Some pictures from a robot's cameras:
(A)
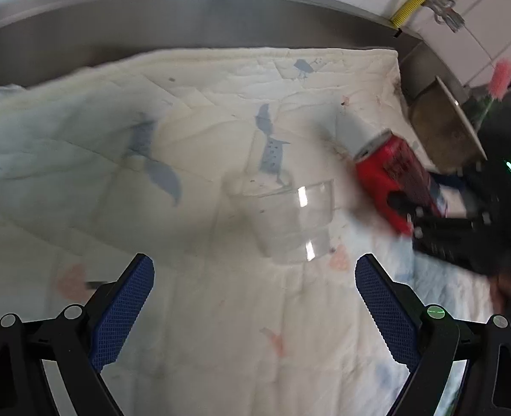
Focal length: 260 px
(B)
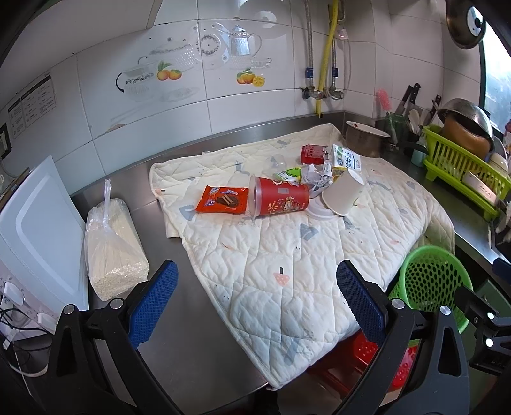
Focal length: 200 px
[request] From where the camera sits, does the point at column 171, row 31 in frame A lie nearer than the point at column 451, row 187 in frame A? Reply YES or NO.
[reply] YES.
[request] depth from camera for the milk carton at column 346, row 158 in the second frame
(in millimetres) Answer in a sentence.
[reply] The milk carton at column 346, row 158 in the second frame sits about 471 millimetres away.
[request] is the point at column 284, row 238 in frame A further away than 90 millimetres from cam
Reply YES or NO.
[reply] YES.
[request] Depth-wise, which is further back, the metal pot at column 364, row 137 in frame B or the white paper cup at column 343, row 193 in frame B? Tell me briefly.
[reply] The metal pot.
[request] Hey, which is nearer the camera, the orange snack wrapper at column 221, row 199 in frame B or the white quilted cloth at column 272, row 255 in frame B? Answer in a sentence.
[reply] The white quilted cloth is the nearer one.
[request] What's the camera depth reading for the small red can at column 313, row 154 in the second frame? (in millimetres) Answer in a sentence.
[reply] Its depth is about 535 millimetres.
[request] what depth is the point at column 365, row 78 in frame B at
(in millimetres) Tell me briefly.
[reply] Maybe 612 millimetres.
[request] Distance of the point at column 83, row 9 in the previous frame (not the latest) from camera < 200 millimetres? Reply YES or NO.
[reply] YES.
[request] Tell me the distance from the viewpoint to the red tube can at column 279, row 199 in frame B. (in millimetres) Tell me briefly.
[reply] 374 millimetres from the camera.
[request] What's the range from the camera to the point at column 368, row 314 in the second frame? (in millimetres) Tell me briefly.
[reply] About 66 millimetres from the camera.
